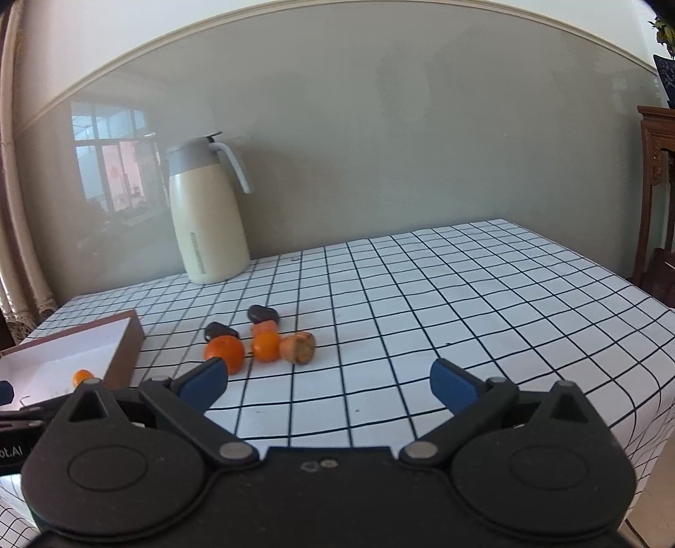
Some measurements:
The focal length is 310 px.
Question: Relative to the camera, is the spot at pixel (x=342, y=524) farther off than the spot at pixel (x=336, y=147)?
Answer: No

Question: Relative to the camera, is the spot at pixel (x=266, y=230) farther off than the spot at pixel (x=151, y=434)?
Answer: Yes

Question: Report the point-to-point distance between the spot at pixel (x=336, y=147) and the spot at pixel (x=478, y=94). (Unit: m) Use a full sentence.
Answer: The spot at pixel (x=478, y=94) lies at a distance from the spot at pixel (x=336, y=147) of about 0.356 m.

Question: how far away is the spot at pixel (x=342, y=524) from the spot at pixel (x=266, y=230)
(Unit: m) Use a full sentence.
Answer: As the crow flies, the spot at pixel (x=266, y=230) to the spot at pixel (x=342, y=524) is 0.645 m.

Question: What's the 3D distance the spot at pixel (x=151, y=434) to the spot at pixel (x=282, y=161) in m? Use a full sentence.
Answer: The spot at pixel (x=151, y=434) and the spot at pixel (x=282, y=161) sit about 0.618 m from each other.

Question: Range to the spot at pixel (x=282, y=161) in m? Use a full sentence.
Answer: The distance from the camera to the spot at pixel (x=282, y=161) is 0.600 m.

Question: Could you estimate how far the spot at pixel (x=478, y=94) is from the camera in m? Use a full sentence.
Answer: The spot at pixel (x=478, y=94) has a depth from the camera of 0.553 m.

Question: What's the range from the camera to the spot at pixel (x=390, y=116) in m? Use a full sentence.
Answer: From where the picture was taken, the spot at pixel (x=390, y=116) is about 0.575 m away.

